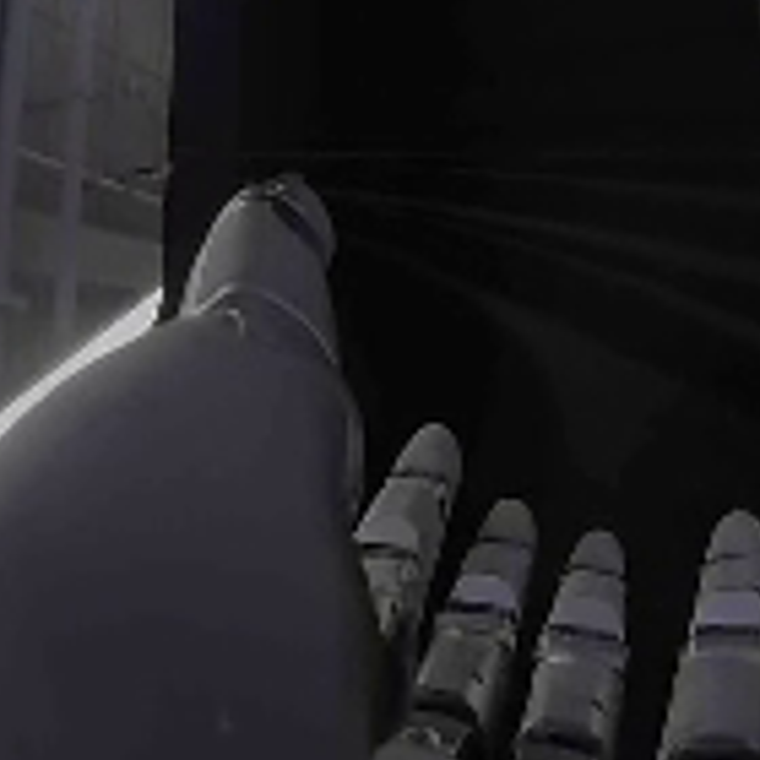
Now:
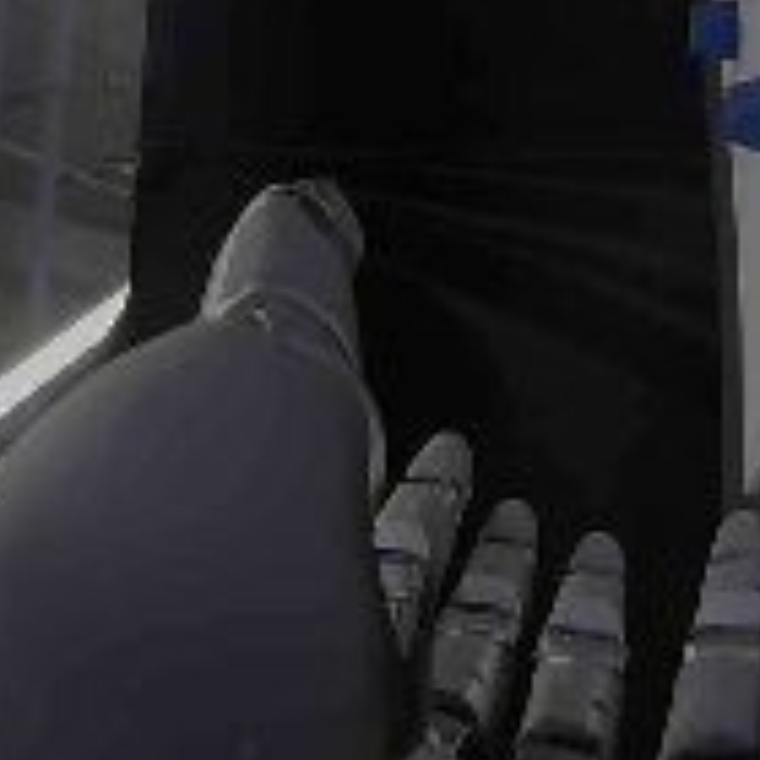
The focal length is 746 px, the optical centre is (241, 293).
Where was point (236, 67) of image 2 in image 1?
[266, 73]
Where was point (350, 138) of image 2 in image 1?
[384, 142]
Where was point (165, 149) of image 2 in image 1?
[196, 157]
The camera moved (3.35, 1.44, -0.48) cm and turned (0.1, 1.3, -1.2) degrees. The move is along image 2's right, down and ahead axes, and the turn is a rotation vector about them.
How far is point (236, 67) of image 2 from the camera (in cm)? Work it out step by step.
Same point in image 1: (266, 73)
Lens distortion: too large to triangulate
Depth by eye ≈ 136.6 cm
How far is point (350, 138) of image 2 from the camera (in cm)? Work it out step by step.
Same point in image 1: (384, 142)
Lens distortion: too large to triangulate
Depth by eye ≈ 123.7 cm
